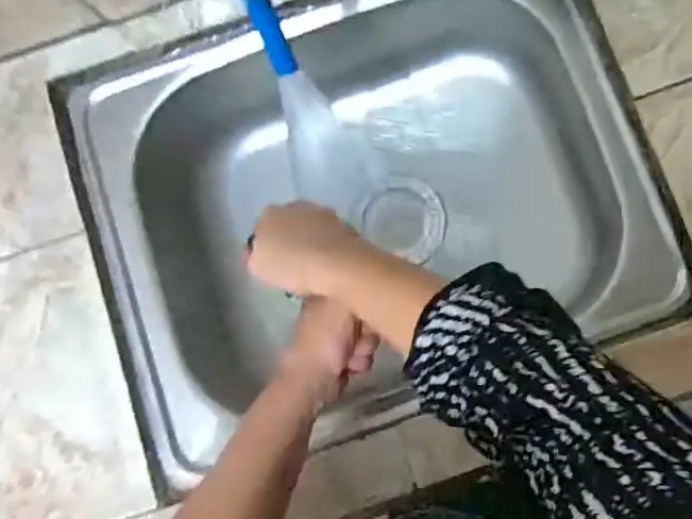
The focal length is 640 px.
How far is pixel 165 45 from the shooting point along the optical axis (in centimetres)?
64.7

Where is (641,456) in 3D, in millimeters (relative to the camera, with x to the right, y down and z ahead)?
(130, 87, 259)

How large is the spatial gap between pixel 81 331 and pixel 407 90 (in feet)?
1.325

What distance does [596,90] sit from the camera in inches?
21.69

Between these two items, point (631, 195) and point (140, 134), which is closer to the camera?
point (631, 195)

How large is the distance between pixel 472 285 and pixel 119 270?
37.3 cm

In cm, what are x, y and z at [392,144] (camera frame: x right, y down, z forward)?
(6.2, -13.4, 74.8)

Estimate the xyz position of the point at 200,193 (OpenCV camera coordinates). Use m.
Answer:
(-0.136, -0.067, 0.696)

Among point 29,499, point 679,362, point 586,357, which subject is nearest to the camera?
point 586,357

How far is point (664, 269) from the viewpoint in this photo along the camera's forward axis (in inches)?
20.12

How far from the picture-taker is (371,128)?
745mm

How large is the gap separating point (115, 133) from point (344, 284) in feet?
0.908

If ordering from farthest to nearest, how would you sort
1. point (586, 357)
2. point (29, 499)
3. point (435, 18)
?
point (435, 18)
point (29, 499)
point (586, 357)

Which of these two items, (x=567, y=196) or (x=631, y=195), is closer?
(x=631, y=195)

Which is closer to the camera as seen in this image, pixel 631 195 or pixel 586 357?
pixel 586 357

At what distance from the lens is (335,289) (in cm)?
53.4

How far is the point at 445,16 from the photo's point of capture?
2.245 ft

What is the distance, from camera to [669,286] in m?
0.506

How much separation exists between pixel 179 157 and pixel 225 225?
83mm

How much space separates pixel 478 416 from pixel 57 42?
1.719ft

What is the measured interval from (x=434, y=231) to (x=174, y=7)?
331 millimetres

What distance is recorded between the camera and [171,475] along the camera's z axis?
0.594m

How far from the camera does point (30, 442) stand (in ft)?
2.008
